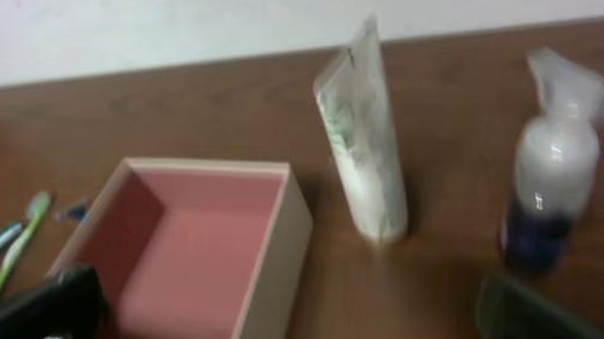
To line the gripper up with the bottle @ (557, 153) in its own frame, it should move 7 inches to the right and 1 inch down.
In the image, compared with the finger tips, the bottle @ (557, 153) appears higher.
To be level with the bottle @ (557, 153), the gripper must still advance 6 inches.
